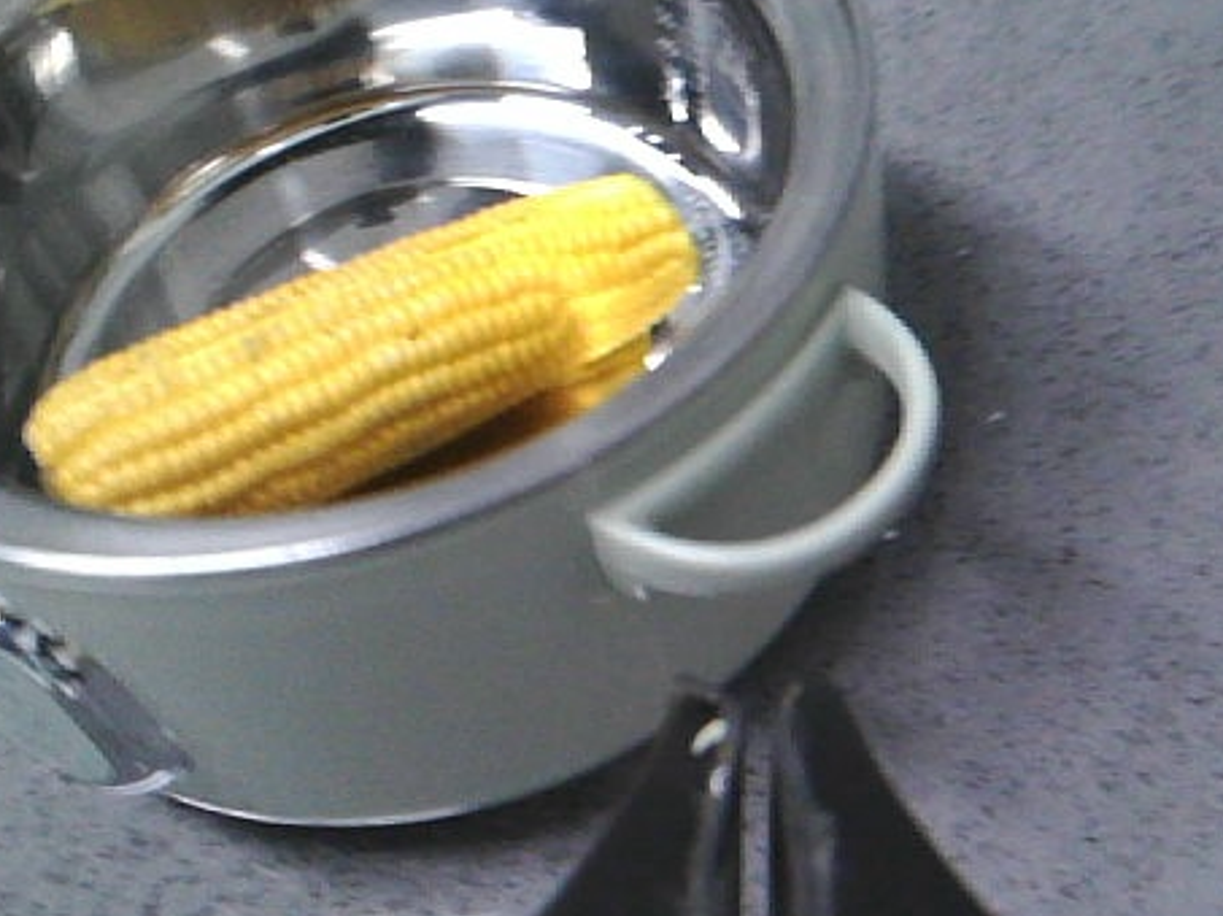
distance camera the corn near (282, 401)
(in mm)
280 millimetres from the camera.
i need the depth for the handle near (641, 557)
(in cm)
It's roughly 23.1 centimetres from the lens.
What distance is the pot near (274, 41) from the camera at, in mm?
371 millimetres from the camera.
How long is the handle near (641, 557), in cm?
Around 6.6 centimetres, longest side.
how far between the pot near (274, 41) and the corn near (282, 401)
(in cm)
Somewhere around 14.1 centimetres.
